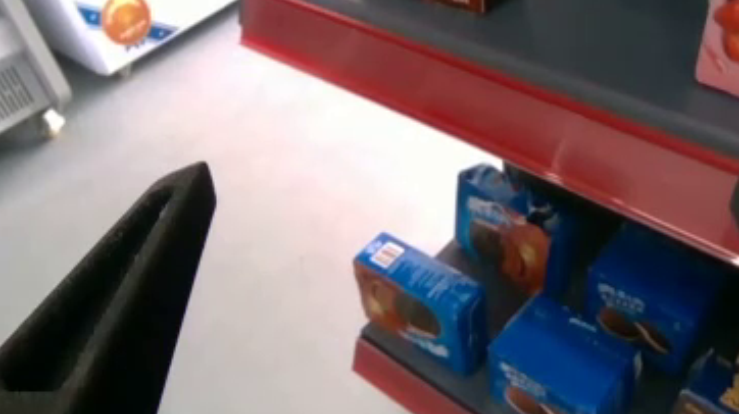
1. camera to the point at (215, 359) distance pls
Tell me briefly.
The camera sees the point at (215, 359) at a depth of 1.326 m.
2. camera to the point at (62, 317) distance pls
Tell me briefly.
The camera sees the point at (62, 317) at a depth of 0.093 m.
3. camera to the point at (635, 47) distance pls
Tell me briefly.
The camera sees the point at (635, 47) at a depth of 0.326 m.
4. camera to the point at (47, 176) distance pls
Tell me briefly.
The camera sees the point at (47, 176) at a depth of 1.798 m.
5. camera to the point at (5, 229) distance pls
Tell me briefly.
The camera sees the point at (5, 229) at a depth of 1.689 m.
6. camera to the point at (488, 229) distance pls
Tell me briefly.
The camera sees the point at (488, 229) at a depth of 0.692 m.
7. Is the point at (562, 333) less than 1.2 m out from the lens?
yep
